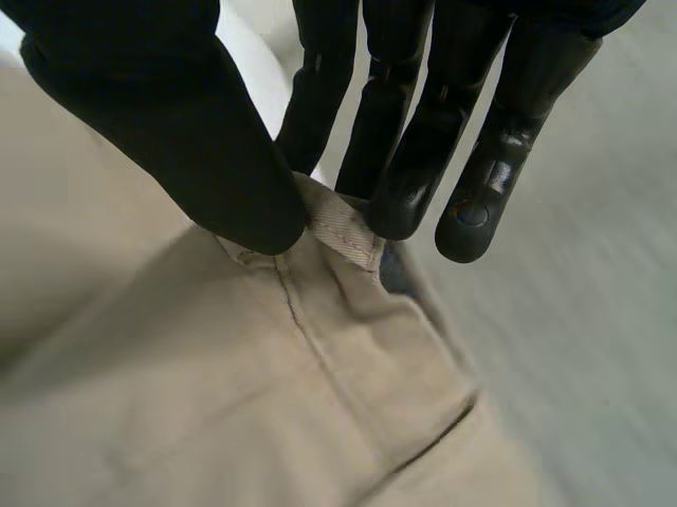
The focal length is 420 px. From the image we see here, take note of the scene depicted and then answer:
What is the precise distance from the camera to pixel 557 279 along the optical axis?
569 mm

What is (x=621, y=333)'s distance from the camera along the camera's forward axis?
1.721 feet

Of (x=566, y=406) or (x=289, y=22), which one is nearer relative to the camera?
(x=566, y=406)

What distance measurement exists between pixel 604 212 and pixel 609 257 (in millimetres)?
61

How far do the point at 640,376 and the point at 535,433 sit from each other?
0.478 feet

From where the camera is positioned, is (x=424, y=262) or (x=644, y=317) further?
(x=424, y=262)

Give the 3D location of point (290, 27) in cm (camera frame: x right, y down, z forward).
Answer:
(-9.0, -45.3, 84.3)

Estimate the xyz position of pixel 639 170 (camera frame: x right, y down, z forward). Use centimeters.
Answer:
(40.6, -10.6, 55.0)

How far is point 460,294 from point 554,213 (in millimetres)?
174

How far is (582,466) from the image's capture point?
51.6cm

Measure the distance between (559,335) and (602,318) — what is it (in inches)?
2.23

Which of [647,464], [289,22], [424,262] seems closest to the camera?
[647,464]

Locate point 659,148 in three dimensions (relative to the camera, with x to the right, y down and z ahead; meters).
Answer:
(0.429, -0.134, 0.544)

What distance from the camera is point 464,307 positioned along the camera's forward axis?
2.029 feet

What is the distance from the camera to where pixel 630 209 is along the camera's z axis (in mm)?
546

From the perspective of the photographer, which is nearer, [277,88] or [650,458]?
[650,458]

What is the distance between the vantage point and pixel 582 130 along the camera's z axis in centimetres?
59.2

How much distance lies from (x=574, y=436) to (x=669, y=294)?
0.700 ft

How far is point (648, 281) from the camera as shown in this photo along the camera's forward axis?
522mm

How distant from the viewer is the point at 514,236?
1.988 ft

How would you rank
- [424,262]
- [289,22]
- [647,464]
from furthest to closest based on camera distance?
[289,22], [424,262], [647,464]

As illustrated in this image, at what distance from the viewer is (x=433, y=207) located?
0.67 metres

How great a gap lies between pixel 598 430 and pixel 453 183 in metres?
0.39
